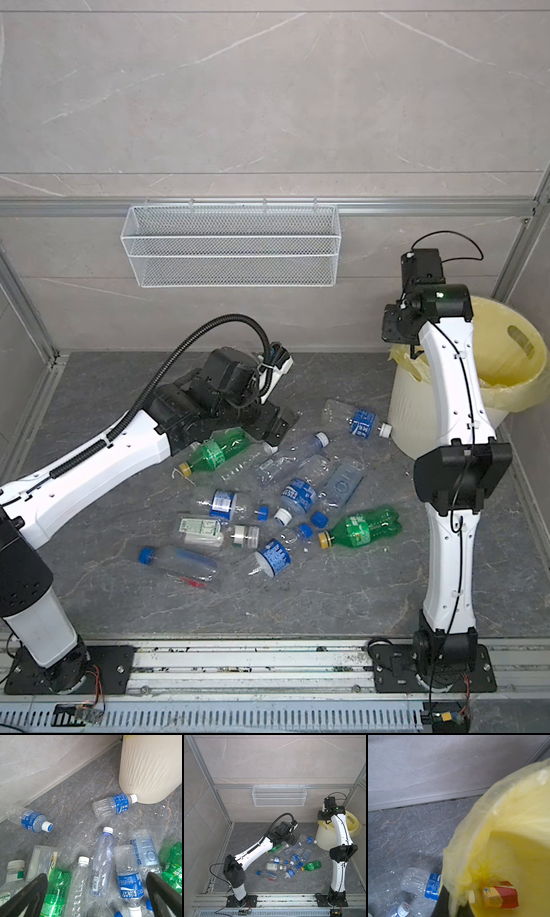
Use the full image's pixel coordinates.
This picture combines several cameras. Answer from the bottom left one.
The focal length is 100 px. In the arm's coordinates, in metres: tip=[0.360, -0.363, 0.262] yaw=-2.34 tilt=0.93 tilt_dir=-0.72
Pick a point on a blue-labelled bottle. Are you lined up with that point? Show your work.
Blue-labelled bottle: pixel (129, 884)
Where the gripper would land, going straight down: (100, 876)
Error right in the picture ≈ 0.071 m
Error up in the picture ≈ -0.017 m
Picture right, in the arm's axes = (cos(yaw), sin(yaw)) = (cos(-2.34), sin(-2.34)) = (-0.696, -0.718)
Picture up, in the arm's axes = (-sin(yaw), cos(yaw)) = (0.718, -0.696)
Move = error right * picture right + error up * picture up = 0.071 * (-0.696, -0.718) + (-0.017) * (0.718, -0.696) = (-0.062, -0.039) m
New position = tip + move = (0.360, -0.363) + (-0.062, -0.039) = (0.298, -0.402) m
Length of the move = sqrt((-0.062)^2 + (-0.039)^2) = 0.073 m
Lined up (within 0.02 m)? 0.073 >= 0.02, so no
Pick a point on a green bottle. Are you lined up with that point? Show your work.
Green bottle: pixel (55, 890)
Where the gripper would land, going straight down: (100, 876)
Error right in the picture ≈ -0.116 m
Error up in the picture ≈ -0.030 m
Picture right, in the arm's axes = (cos(yaw), sin(yaw)) = (cos(-2.34), sin(-2.34)) = (-0.696, -0.718)
Picture up, in the arm's axes = (-sin(yaw), cos(yaw)) = (0.718, -0.696)
Move = error right * picture right + error up * picture up = -0.116 * (-0.696, -0.718) + (-0.030) * (0.718, -0.696) = (0.059, 0.104) m
New position = tip + move = (0.360, -0.363) + (0.059, 0.104) = (0.419, -0.259) m
Length of the move = sqrt(0.059^2 + 0.104^2) = 0.120 m
Lined up (within 0.02 m)? 0.120 >= 0.02, so no
